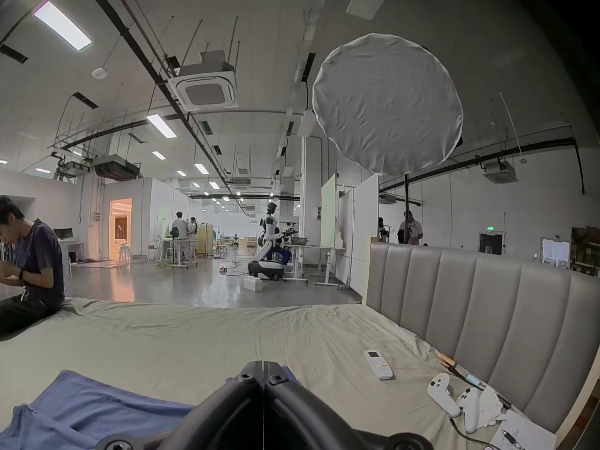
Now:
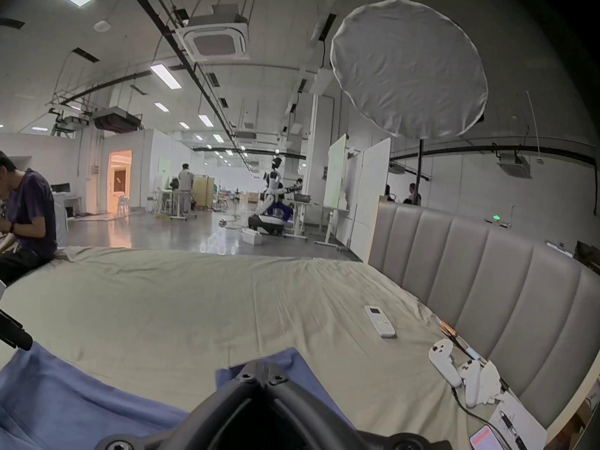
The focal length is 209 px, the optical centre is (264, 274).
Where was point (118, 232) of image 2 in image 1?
[120, 280]
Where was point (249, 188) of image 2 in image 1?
[247, 233]
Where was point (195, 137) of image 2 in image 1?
[192, 185]
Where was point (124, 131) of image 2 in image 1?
[124, 179]
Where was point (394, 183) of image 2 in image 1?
[386, 214]
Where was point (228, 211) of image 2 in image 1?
[228, 258]
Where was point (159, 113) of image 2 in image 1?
[157, 161]
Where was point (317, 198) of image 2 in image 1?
[313, 239]
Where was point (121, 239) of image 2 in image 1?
[124, 287]
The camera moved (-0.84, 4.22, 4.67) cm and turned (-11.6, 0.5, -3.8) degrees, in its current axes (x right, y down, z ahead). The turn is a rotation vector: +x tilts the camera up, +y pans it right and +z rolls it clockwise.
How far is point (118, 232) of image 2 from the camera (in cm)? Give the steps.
Same point in image 1: (120, 280)
Lens distortion: too large to triangulate
Depth ≈ 358.1 cm
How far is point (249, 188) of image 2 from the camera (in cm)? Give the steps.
Same point in image 1: (247, 233)
Lens distortion: small
Corrected for the turn = (247, 233) rotated by (11.6, -0.5, 3.8) degrees = (248, 185)
Disparity in y = 185 - 188 = -3 px, too small to triangulate
Depth ≈ 641.6 cm
